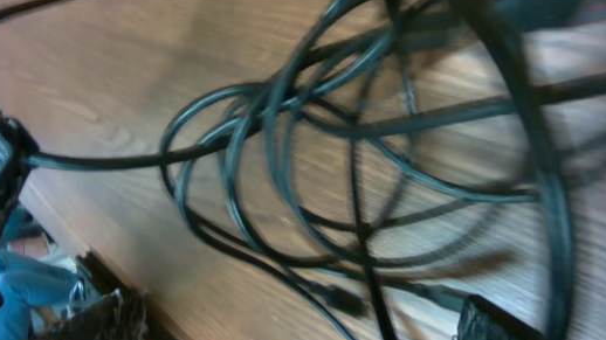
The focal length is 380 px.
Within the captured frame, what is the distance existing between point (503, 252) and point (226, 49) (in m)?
0.198

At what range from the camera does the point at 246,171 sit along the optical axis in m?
0.262

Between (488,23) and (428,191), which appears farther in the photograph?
(428,191)

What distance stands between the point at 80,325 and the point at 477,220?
0.154 metres

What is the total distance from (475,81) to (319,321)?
0.574 ft

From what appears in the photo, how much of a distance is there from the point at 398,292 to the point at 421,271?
0.021m

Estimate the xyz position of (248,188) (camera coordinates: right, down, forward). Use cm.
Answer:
(-3.8, 1.3, 26.4)

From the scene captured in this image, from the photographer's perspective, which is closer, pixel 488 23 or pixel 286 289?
pixel 488 23

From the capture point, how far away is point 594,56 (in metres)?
0.130

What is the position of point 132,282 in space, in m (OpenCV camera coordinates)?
(-0.195, 0.129, 0.434)

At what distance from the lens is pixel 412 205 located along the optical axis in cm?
18.7

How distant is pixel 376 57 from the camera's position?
0.588ft

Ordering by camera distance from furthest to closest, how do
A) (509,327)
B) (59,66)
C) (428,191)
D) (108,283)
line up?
(108,283), (59,66), (428,191), (509,327)

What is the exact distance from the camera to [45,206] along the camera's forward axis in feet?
1.962

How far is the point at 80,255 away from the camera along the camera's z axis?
1.768ft

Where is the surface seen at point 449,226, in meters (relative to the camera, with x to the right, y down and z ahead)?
(0.069, 0.026, 0.176)

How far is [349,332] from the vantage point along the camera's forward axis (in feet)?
0.763

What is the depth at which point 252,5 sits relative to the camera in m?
0.226

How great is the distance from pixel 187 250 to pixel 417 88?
0.821 ft

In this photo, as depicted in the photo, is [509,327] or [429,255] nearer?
[509,327]

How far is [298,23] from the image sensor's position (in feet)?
0.677

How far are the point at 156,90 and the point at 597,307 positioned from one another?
313 mm

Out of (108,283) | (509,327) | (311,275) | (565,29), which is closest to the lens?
(509,327)
